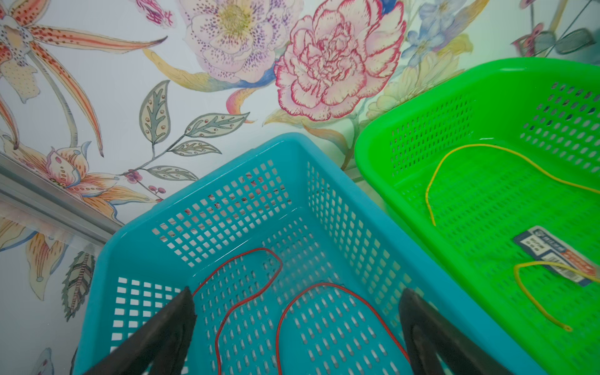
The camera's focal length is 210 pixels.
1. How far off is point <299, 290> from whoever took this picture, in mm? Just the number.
249
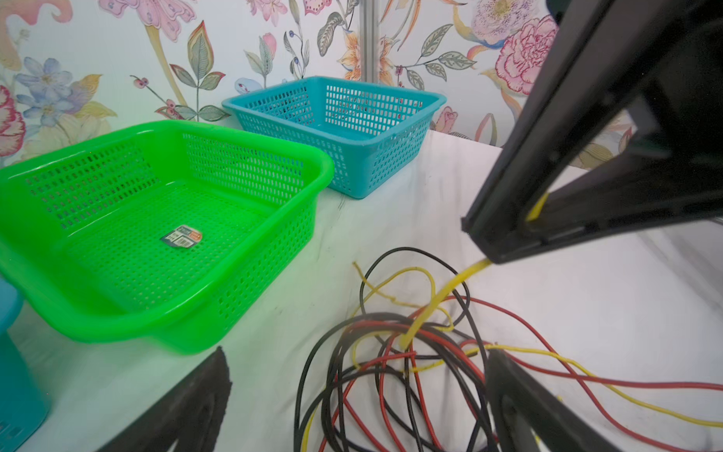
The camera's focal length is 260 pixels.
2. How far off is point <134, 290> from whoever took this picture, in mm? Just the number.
284
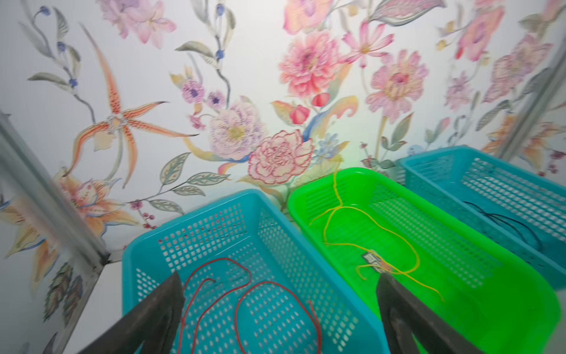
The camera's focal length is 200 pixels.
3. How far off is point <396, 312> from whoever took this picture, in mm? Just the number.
81
